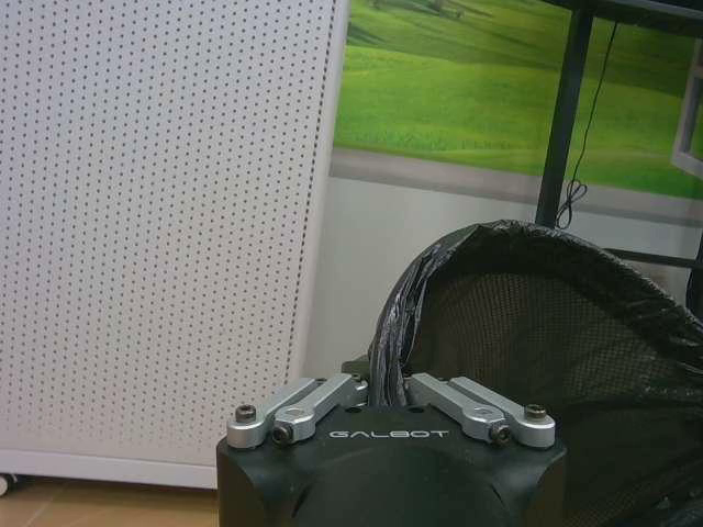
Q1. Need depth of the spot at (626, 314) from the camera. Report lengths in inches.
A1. Roughly 10.5in.

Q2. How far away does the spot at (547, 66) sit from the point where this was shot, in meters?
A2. Roughly 1.251m from the viewpoint.

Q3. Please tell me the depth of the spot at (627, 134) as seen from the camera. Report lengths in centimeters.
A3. Looks like 128.9cm.

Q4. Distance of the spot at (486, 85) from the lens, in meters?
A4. I'd estimate 1.246m.

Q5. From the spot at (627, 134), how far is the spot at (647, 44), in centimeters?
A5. The distance is about 26.1cm.

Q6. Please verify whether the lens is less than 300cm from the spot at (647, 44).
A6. yes

